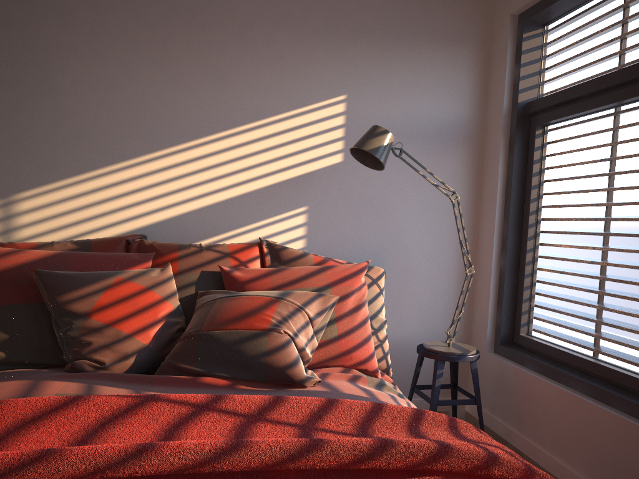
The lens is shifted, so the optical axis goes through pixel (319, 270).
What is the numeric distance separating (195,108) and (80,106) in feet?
1.93

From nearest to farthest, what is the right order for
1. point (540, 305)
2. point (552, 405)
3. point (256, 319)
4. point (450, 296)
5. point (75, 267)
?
point (256, 319)
point (75, 267)
point (552, 405)
point (540, 305)
point (450, 296)

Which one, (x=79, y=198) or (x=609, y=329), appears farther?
(x=79, y=198)

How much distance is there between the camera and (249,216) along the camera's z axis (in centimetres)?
310

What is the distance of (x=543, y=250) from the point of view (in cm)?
303

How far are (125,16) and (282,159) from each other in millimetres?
1095

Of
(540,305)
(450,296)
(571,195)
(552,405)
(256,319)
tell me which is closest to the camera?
(256,319)

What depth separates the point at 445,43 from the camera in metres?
3.24

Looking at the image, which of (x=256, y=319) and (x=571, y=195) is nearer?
(x=256, y=319)

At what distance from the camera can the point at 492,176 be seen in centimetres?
325

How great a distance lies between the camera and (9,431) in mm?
1341

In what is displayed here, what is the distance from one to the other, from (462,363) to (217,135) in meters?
2.01

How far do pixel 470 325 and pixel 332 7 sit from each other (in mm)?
2044

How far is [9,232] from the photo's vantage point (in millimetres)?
2862

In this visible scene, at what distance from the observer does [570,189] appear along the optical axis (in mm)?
2827

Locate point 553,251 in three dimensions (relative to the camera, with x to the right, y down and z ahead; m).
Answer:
(1.25, -0.10, 2.94)

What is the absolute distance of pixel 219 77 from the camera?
118 inches

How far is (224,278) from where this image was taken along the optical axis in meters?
2.64

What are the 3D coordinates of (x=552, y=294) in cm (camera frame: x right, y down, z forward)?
(124, 13, 294)

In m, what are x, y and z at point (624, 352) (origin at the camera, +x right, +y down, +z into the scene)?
(1.34, 0.36, 2.43)

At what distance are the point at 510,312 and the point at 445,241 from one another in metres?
0.56

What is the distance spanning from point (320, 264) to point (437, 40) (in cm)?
152

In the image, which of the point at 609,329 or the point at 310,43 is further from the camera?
the point at 310,43
